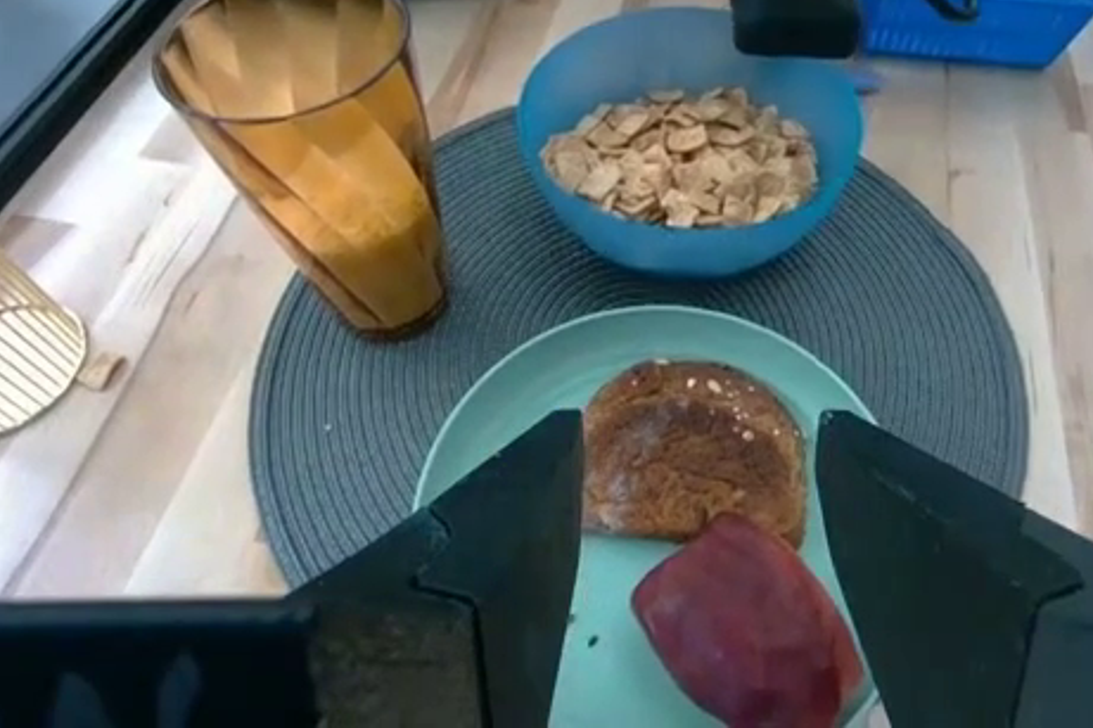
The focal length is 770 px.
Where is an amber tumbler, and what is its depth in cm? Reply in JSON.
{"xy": [321, 148], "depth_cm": 26.6}
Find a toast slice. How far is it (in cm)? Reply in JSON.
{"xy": [686, 444], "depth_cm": 32.4}
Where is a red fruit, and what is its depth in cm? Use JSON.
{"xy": [745, 610], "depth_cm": 25.9}
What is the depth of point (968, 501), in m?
0.07
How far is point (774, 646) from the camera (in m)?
0.25
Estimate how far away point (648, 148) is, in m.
0.40
